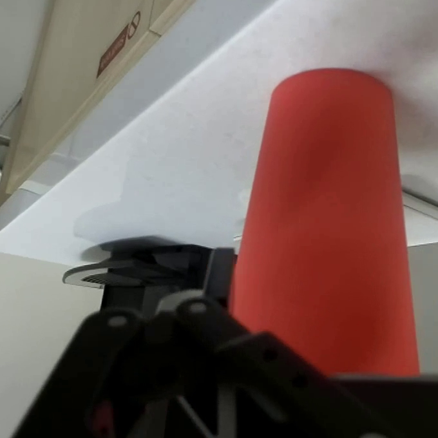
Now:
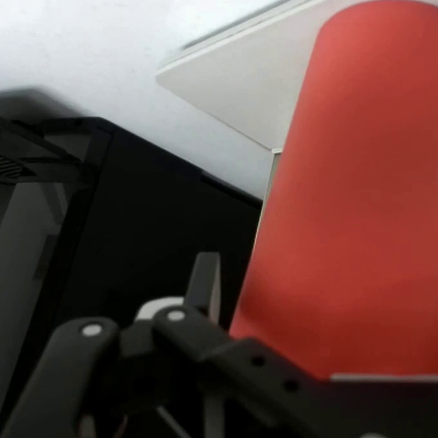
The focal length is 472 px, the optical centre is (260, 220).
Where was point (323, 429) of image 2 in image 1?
on the gripper
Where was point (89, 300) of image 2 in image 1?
hidden
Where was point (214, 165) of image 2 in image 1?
hidden
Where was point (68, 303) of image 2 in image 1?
hidden
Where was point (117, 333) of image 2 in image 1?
on the gripper
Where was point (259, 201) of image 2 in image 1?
hidden
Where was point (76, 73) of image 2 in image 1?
[180, 228]
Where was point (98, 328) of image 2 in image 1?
on the gripper
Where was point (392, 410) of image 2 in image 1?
on the gripper
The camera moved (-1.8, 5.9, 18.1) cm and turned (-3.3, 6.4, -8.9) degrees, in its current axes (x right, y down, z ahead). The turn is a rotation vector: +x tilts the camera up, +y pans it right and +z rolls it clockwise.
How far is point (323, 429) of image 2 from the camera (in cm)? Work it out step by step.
Same point in image 1: it moves with the camera, so can't triangulate
Estimated depth ≈ 7.2 cm
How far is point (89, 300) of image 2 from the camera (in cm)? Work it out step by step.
Same point in image 1: hidden, so can't triangulate
Estimated depth ≈ 35.9 cm
